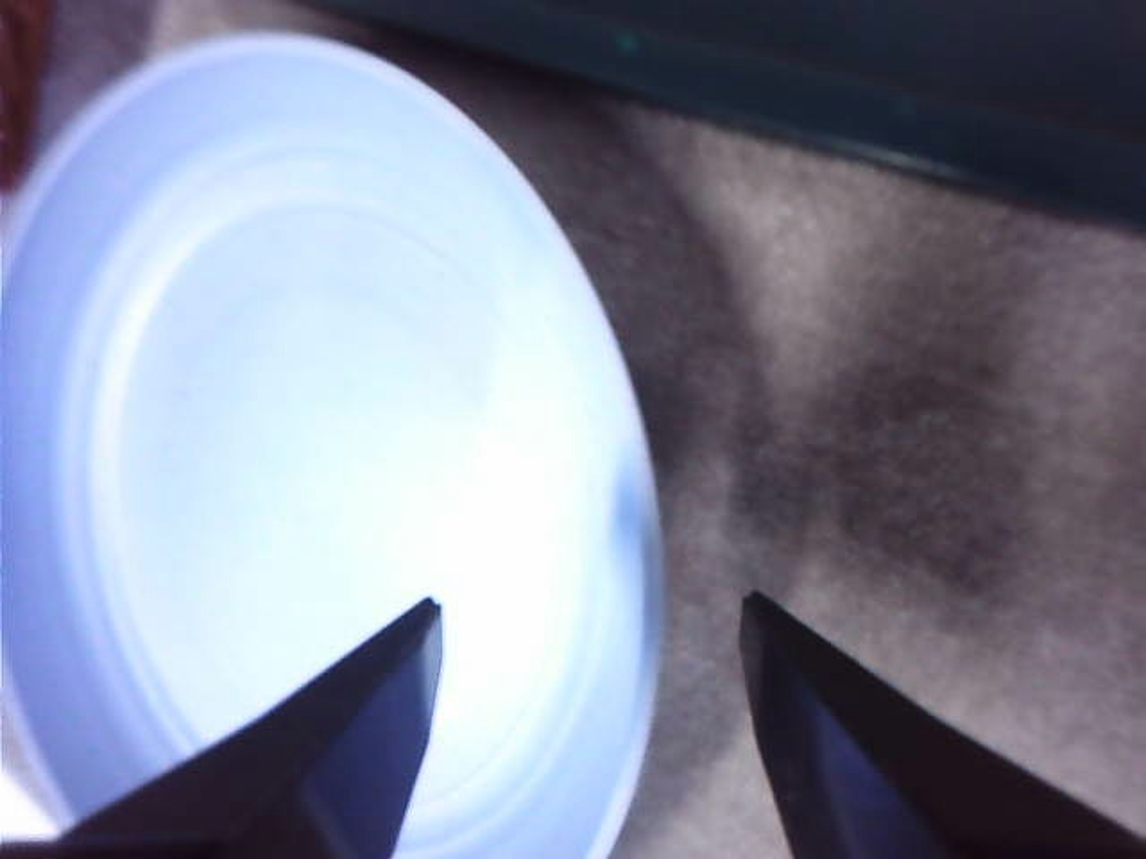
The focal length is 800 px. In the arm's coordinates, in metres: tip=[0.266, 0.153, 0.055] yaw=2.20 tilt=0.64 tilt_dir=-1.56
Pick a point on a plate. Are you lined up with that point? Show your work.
Plate: at (319, 392)
Where the gripper would land if lowered vertically: (651, 596)
Gap right in the picture ~ -0.087 m
Gap up in the picture ~ 0.036 m
Picture right, in the arm's axes = (cos(yaw), sin(yaw)) = (cos(2.20), sin(2.20)) = (-0.589, 0.808)
Picture up, in the arm's axes = (-sin(yaw), cos(yaw)) = (-0.808, -0.589)
Move = gap right * picture right + gap up * picture up = -0.087 * (-0.589, 0.808) + 0.036 * (-0.808, -0.589) = (0.022, -0.091) m
Goal = tip + move = (0.266, 0.153) + (0.022, -0.091) = (0.288, 0.062) m
Distance to move = sqrt(0.022**2 + (-0.091)**2) = 0.094 m
Lined up (within 0.02 m)? 0.094 >= 0.02, so no
